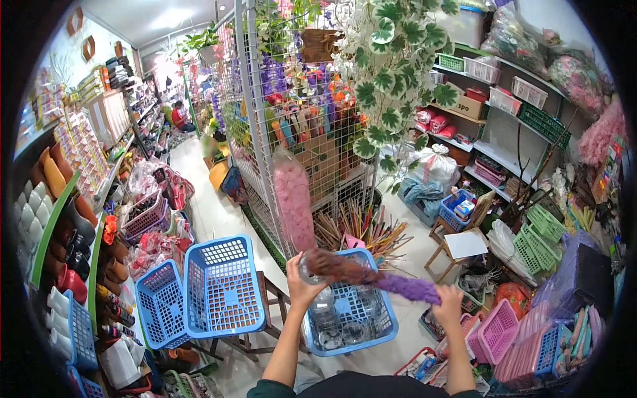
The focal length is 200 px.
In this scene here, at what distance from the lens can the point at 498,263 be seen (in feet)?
3.899

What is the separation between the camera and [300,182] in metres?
0.853

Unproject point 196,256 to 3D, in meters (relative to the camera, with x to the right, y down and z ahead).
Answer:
(-0.579, 0.273, 0.768)

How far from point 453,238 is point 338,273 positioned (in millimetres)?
1245

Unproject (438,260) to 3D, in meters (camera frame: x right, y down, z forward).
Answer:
(1.087, 0.597, 1.621)

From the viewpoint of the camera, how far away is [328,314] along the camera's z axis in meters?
0.677

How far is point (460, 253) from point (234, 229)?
6.742 ft

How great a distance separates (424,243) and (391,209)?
489 mm

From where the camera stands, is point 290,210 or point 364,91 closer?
point 364,91

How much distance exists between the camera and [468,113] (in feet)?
5.096

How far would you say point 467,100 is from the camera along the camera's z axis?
4.932 ft

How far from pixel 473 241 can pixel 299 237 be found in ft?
4.258

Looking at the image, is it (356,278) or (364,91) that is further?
(364,91)

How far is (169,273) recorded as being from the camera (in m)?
0.826

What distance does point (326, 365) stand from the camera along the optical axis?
3.384 feet

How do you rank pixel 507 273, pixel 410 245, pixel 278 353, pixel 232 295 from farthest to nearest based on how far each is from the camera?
pixel 410 245 > pixel 507 273 > pixel 232 295 > pixel 278 353

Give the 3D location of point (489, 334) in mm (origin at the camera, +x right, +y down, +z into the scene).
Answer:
(1084, 892, 743)

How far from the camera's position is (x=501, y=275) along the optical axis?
3.513ft

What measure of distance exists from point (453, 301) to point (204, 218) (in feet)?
7.674

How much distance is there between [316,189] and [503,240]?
4.701 ft

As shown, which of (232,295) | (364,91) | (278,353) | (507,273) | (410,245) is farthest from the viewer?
(410,245)

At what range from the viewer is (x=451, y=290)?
1.339 ft

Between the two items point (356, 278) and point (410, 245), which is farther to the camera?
point (410, 245)
